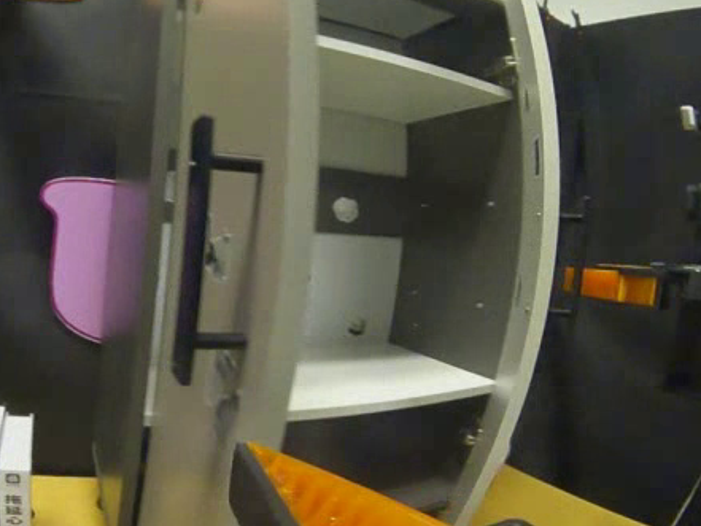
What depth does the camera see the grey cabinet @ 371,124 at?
About 33.6 inches
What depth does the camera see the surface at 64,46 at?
About 23.8 inches
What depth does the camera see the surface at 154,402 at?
About 17.1 inches
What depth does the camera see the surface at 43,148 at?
About 24.4 inches
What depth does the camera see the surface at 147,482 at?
About 17.3 inches
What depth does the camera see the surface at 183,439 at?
About 13.2 inches
